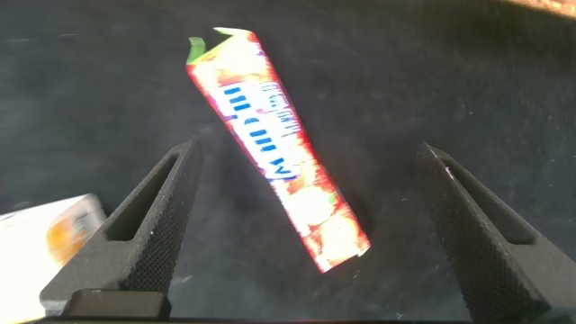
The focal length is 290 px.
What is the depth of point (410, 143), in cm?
15.4
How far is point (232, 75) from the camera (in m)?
0.120
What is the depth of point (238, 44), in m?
0.118
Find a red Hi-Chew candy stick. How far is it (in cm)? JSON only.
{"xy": [230, 71], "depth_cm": 12.0}
